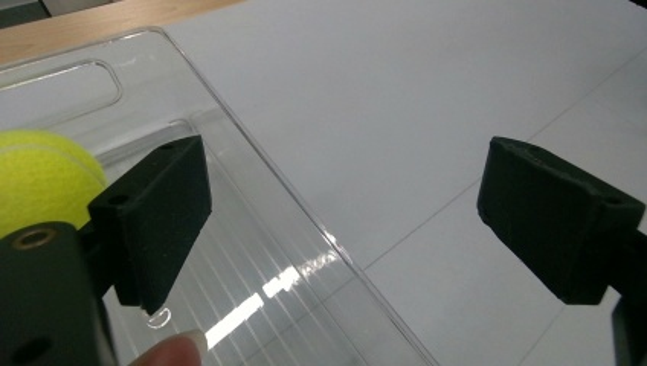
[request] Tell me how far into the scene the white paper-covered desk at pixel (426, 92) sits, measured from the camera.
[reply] Roughly 0.299 metres.
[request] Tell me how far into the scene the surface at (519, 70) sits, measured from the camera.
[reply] Roughly 0.335 metres.
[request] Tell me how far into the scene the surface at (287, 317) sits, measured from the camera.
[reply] Roughly 0.180 metres.
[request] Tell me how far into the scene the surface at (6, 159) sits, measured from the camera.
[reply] Roughly 0.142 metres.
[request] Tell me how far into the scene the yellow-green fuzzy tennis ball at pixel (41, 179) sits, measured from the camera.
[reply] Roughly 0.146 metres.
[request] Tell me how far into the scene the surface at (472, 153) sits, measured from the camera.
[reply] Roughly 0.264 metres.
